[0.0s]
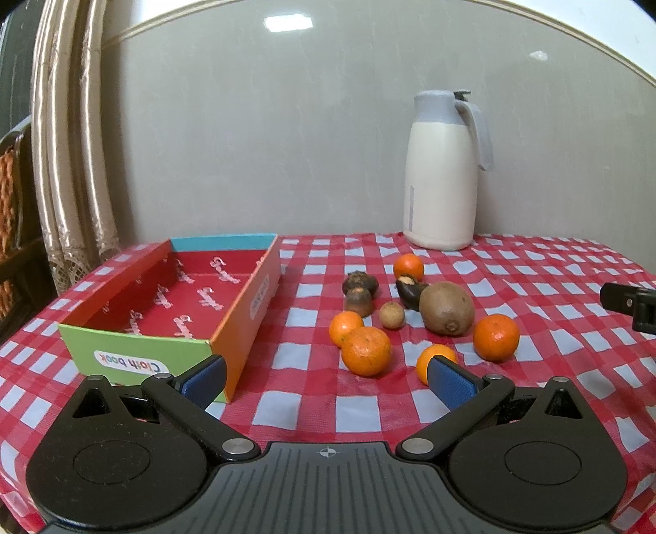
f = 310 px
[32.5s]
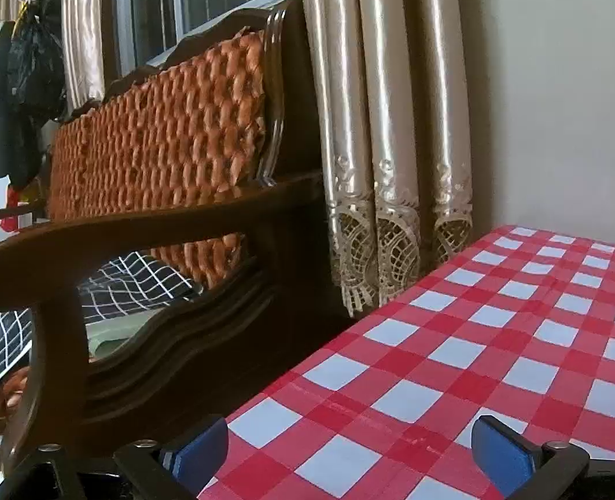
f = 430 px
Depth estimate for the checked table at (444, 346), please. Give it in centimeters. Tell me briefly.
The camera is 29 centimetres from the checked table at (444, 346).
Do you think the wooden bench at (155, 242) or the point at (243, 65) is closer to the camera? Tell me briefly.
The wooden bench at (155, 242) is nearer.
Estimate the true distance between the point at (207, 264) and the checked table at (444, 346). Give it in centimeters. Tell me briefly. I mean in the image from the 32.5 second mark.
Close to 57 centimetres.
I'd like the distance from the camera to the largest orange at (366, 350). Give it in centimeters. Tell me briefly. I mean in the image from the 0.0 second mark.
Somewhere near 22 centimetres.
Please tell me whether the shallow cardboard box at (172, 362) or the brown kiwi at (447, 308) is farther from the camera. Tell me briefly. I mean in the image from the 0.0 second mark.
The brown kiwi.
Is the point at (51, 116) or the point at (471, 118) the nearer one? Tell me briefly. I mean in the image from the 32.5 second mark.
The point at (471, 118) is nearer the lens.
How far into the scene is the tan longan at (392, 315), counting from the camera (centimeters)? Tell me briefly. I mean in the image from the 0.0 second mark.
It's about 28 centimetres away.
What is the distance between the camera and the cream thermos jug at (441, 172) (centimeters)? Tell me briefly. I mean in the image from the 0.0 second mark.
43 centimetres, roughly.
